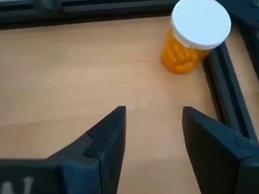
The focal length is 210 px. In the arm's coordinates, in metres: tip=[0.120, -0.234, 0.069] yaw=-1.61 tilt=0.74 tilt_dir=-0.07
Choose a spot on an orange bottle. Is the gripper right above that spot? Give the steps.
Orange bottle: pixel (195, 34)
Spot straight below the gripper: (144, 132)
Offset right in the image ≈ 0.033 m
Offset up in the image ≈ 0.060 m
Image right, in the arm's axes = (cos(yaw), sin(yaw)) = (cos(-1.61), sin(-1.61)) = (-0.039, -0.999)
Image up, in the arm's axes = (-sin(yaw), cos(yaw)) = (0.999, -0.039)
Move = offset right × image right + offset up × image up = 0.033 × (-0.039, -0.999) + 0.060 × (0.999, -0.039) = (0.059, -0.035) m
Target = tip + move = (0.120, -0.234) + (0.059, -0.035) = (0.179, -0.269) m
Length of the move = √(0.059² + (-0.035)²) = 0.069 m
Lined up (within 0.02 m)? 0.069 ≥ 0.02, so no
